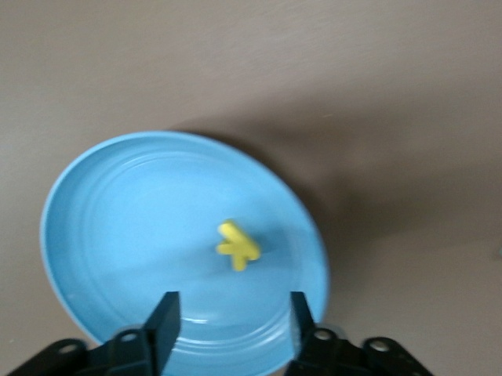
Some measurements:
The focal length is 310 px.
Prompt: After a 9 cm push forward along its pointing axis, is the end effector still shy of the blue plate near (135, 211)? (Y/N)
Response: N.

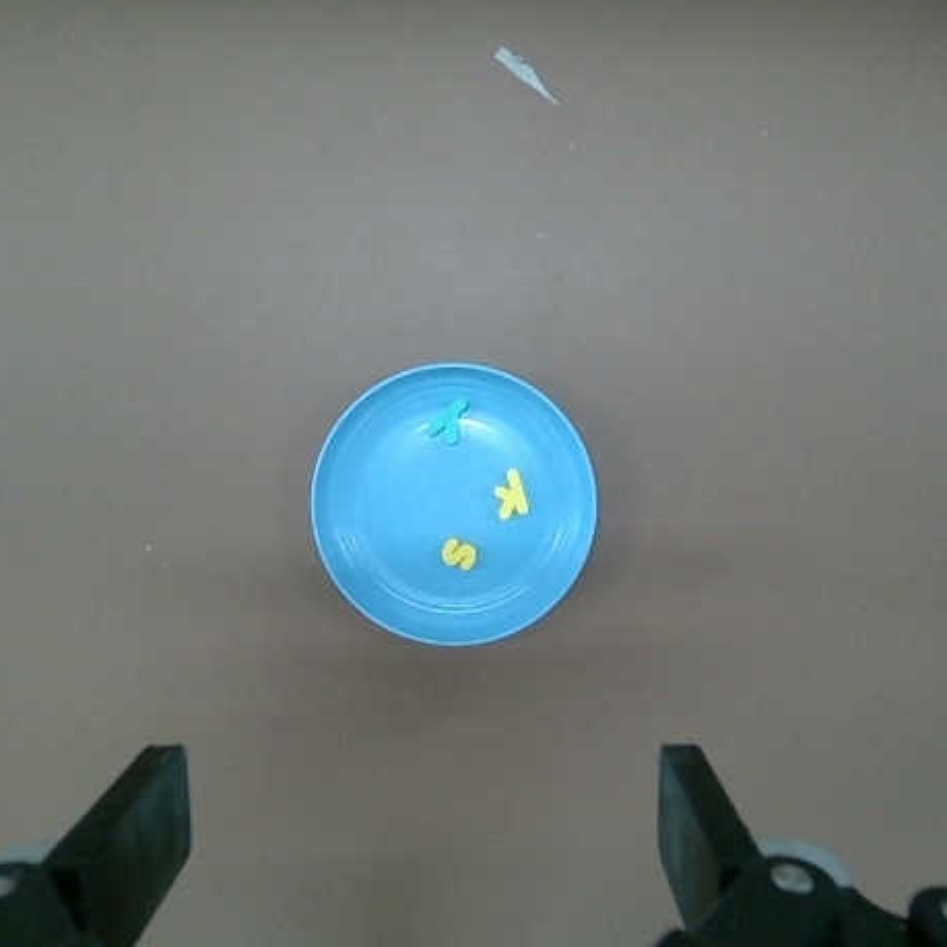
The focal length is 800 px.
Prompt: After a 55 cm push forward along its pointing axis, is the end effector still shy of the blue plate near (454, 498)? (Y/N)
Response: N.

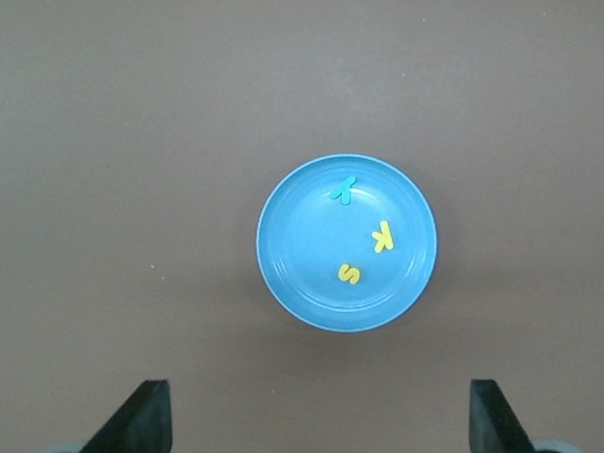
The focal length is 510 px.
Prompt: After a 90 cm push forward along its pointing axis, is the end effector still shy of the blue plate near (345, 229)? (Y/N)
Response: N.

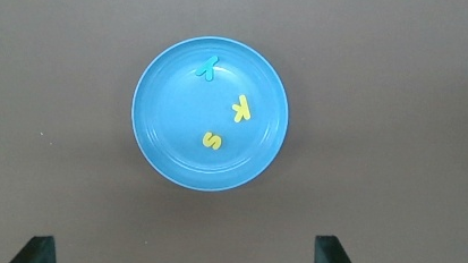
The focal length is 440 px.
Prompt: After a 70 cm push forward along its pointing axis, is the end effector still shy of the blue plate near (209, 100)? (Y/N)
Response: N.

